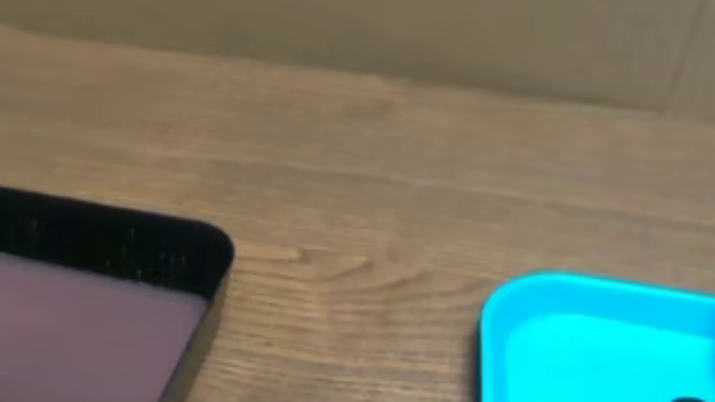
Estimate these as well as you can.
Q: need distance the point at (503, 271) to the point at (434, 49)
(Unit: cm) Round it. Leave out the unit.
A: 26
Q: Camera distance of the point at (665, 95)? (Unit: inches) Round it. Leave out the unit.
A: 24
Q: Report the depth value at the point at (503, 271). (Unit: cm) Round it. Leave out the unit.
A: 41
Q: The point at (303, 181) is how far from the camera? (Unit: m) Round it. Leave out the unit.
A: 0.47
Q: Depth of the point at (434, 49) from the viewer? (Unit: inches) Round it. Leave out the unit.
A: 24
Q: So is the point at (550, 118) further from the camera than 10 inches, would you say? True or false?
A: true
